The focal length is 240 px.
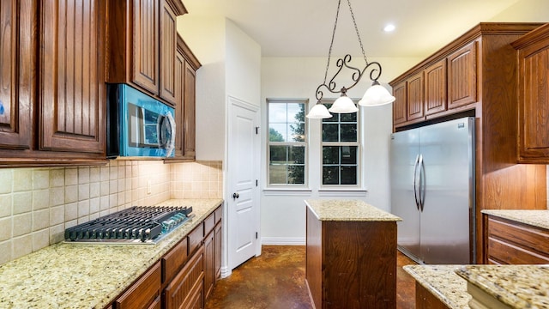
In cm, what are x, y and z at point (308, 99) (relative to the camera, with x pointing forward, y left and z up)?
(394, -56, 91)

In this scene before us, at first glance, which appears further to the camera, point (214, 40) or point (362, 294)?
point (214, 40)

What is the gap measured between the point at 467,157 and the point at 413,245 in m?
1.45

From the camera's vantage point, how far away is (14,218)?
1.14 meters

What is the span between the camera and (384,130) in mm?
3893

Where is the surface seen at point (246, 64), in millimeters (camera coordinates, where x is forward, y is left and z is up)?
(3217, 379, 1217)

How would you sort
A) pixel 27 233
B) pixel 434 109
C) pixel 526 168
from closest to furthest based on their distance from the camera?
1. pixel 27 233
2. pixel 526 168
3. pixel 434 109

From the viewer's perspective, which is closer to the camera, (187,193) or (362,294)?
(362,294)

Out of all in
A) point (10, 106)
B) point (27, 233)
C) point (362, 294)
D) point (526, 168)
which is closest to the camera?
point (10, 106)

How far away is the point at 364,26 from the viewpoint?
303cm

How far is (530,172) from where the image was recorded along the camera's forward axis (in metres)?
2.27

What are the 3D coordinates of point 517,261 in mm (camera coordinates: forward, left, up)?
(1903, -1954, -858)

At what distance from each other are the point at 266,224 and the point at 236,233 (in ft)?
3.21

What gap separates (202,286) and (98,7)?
2072 millimetres

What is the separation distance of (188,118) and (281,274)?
2.13 m

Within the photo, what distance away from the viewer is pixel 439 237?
2674mm

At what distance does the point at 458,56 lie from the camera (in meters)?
2.54

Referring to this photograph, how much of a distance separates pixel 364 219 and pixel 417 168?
1.66 metres

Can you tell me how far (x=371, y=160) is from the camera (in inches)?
153

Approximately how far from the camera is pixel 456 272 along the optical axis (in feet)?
1.93

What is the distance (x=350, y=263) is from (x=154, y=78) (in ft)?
6.37

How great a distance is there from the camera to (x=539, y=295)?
18.4 inches

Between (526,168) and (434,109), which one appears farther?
(434,109)
